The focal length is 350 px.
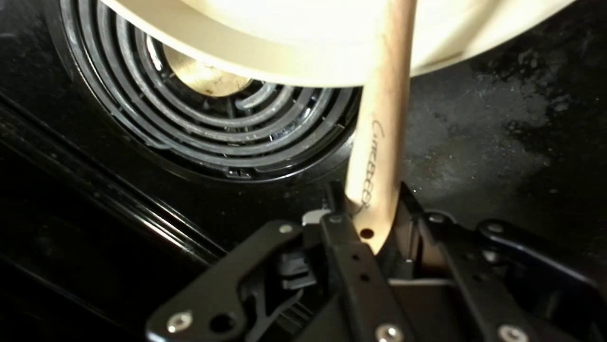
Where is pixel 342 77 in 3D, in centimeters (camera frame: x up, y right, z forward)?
(4.3, 1.7, 16.0)

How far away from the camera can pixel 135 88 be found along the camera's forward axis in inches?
9.55

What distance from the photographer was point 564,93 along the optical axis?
0.21 m

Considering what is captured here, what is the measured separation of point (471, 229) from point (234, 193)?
0.20 meters

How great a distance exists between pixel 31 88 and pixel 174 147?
11.9 centimetres

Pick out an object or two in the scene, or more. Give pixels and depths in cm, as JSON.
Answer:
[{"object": "wooden spoon", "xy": [381, 142], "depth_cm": 14.3}, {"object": "pan", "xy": [284, 66], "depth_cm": 16.8}]

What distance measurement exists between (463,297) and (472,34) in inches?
4.34

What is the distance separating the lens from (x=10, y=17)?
23.5 cm

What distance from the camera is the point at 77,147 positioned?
0.30 m

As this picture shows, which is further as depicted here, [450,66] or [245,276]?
[450,66]

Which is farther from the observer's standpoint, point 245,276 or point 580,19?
point 580,19

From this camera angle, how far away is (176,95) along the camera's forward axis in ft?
0.79

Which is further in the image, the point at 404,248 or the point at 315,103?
the point at 315,103

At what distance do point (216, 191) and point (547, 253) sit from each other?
0.25m

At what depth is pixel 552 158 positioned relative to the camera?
0.24 meters

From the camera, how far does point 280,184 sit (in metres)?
0.29

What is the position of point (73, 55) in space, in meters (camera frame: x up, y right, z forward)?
(0.080, -0.160, 0.241)

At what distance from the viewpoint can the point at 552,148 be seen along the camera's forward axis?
0.24m
